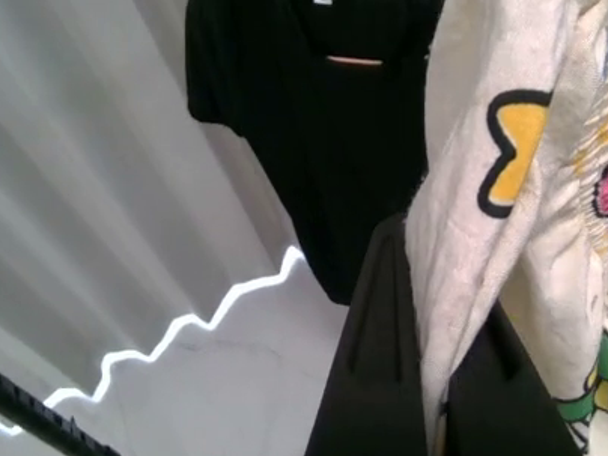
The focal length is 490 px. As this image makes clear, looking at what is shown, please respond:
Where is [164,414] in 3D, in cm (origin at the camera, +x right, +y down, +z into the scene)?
(-36.4, 49.8, 134.1)

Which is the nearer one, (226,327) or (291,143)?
(291,143)

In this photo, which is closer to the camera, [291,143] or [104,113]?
[291,143]

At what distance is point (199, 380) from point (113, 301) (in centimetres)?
34.4

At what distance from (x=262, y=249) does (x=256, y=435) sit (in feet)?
1.54

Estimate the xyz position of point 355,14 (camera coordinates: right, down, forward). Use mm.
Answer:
(61, -243, 559)

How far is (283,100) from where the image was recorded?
666 mm

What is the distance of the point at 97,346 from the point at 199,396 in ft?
0.97

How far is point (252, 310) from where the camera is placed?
1.39 meters

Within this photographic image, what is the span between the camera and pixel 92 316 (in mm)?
1192

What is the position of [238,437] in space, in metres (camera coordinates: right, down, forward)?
(-0.161, 0.529, 1.247)

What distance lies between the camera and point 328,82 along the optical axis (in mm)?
617

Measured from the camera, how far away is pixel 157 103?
3.195 ft

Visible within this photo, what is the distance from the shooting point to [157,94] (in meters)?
0.96

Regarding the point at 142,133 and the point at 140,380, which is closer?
the point at 142,133

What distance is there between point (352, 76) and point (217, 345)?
100.1 cm

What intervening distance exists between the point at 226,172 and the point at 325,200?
0.43 m

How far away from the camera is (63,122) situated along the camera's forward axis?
36.66 inches

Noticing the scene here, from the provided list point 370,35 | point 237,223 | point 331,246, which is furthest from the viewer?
point 237,223

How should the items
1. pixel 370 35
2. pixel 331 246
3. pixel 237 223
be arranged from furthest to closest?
pixel 237 223 → pixel 331 246 → pixel 370 35

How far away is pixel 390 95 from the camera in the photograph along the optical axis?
0.60 metres

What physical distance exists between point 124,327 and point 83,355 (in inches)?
4.62

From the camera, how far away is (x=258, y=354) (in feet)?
4.50
